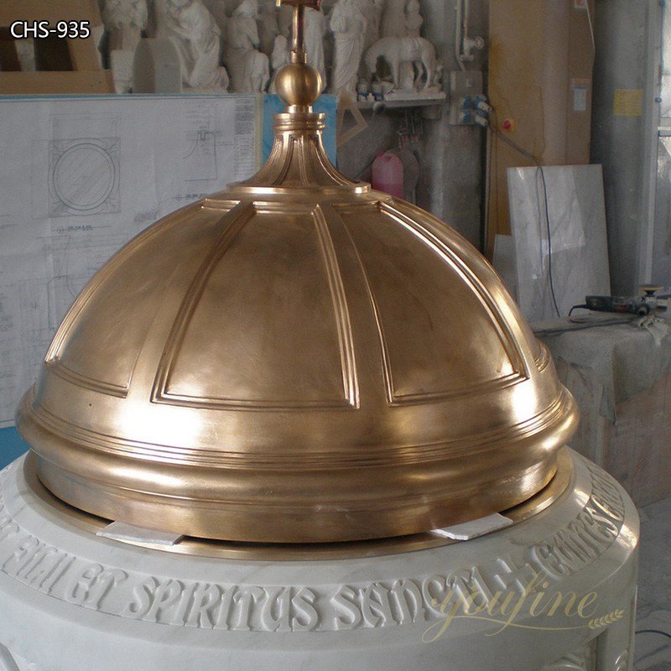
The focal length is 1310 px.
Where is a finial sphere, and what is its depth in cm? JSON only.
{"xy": [299, 85], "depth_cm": 206.8}
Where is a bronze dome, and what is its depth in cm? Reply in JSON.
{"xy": [298, 371], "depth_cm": 184.8}
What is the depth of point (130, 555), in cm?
185.6
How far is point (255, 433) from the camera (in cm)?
183.4
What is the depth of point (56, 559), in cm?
187.8
